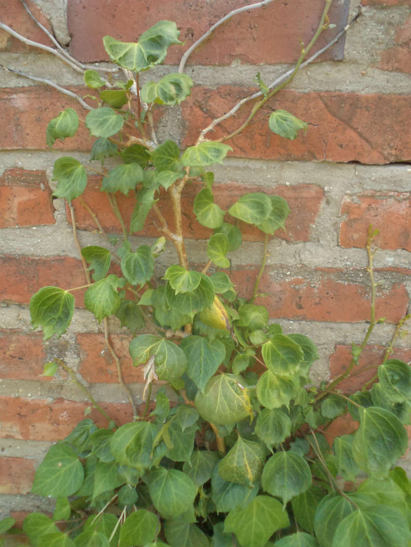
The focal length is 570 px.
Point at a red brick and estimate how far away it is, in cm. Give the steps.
Position in the image: (191, 229)
Edges: (67, 209), (319, 209)
Size in the image = 319 − 67 = 252 px
True size ≈ 21.7 cm
Distance from the camera = focal length × true size / size in the image = 570 × 21.7 / 252 = 49.1 cm
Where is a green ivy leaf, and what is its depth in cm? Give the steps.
Position in the image: (144, 47)
Edges: (111, 59), (179, 34)
Size in the image = √((179 − 111)² + (59 − 34)²) = 72 px
True size ≈ 5.0 cm
Distance from the camera = focal length × true size / size in the image = 570 × 5.0 / 72 = 39.6 cm
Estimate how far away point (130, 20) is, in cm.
45.7
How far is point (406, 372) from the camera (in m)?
0.46
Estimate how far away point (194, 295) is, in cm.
42.7
